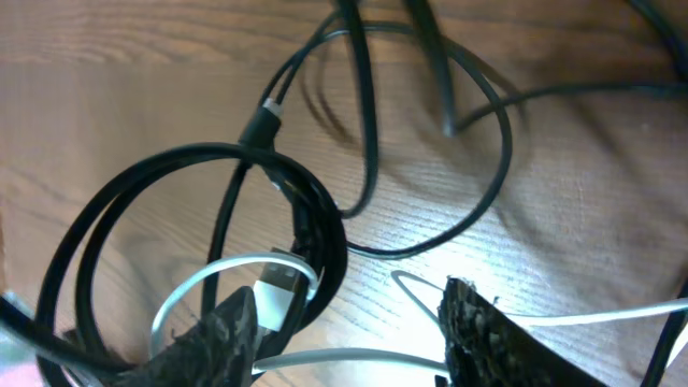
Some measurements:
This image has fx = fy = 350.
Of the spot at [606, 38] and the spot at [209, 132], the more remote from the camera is the spot at [209, 132].
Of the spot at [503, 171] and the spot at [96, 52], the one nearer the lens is the spot at [503, 171].
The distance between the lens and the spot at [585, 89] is 15.8 cm.
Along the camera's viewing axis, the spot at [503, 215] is 18.2 cm out.
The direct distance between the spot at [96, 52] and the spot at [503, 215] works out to 47.3 cm.
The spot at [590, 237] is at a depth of 16.2 cm.
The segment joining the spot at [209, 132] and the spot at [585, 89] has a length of 27.1 cm.
